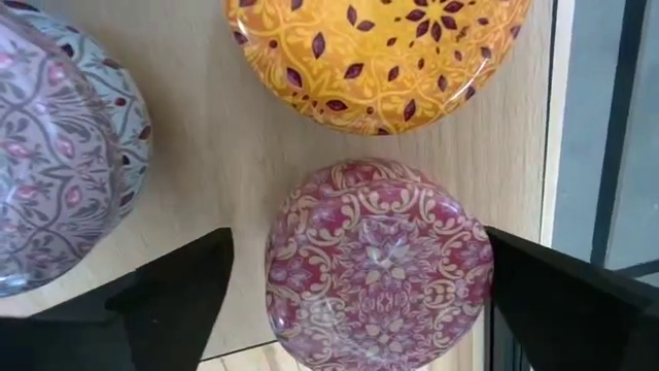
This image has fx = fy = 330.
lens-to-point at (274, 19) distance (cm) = 6.1
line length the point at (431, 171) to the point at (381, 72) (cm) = 6.5
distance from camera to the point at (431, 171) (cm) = 12.2
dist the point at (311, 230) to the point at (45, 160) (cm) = 5.4
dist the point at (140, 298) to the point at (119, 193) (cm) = 2.7
